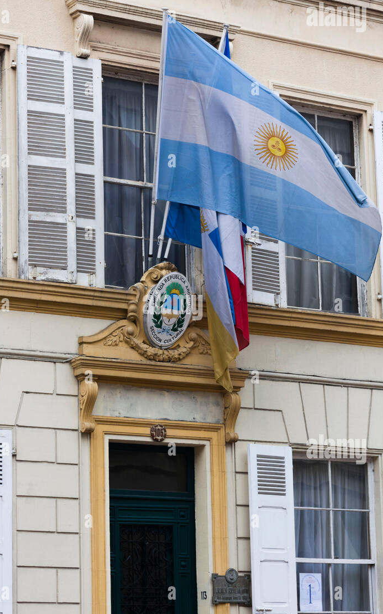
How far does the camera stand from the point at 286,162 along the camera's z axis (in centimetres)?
1411

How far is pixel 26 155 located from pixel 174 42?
68.8 inches

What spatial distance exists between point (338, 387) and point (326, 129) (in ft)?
9.63

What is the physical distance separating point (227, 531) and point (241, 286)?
2385 mm

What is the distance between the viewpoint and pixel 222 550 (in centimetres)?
1412

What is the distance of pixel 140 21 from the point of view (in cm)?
1471

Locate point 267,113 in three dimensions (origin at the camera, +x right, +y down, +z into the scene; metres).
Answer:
(0.73, -1.86, 14.12)

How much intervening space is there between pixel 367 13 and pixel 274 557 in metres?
6.28

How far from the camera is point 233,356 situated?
45.3ft

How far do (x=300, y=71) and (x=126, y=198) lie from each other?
268 centimetres

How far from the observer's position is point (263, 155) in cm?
1400

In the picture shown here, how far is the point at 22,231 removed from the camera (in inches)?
539

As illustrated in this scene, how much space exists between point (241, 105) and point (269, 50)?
198cm

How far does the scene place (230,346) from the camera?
13.8 meters

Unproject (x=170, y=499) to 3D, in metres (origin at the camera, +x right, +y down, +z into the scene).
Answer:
(-0.20, 1.87, 14.27)

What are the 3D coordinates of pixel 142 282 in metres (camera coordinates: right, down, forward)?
(-0.47, -0.24, 14.09)

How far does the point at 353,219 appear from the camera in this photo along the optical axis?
14.4 m

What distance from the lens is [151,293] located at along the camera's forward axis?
14.0 meters
